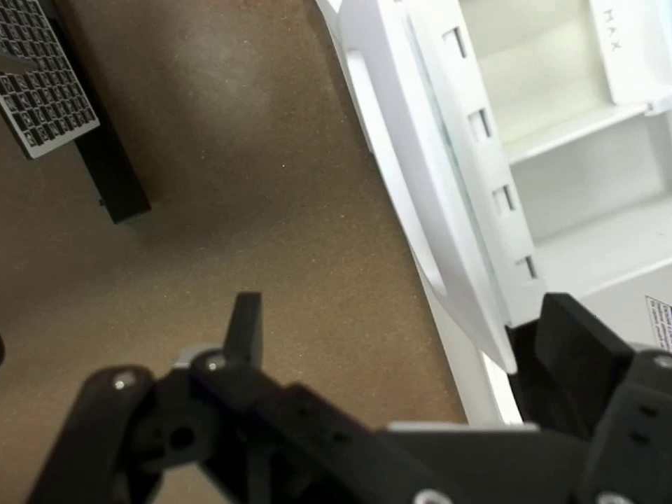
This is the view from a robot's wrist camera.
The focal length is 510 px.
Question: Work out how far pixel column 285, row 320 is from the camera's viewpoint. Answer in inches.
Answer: Approx. 40.1 inches.

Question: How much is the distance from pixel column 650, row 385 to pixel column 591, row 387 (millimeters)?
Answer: Approx. 25 millimeters.

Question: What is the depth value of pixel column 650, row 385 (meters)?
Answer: Approx. 0.111 meters.

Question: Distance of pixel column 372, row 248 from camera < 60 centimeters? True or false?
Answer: False.

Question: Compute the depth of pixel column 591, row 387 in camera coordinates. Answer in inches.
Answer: Approx. 5.3 inches.

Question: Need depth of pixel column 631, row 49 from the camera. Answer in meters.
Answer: Approx. 0.206 meters.

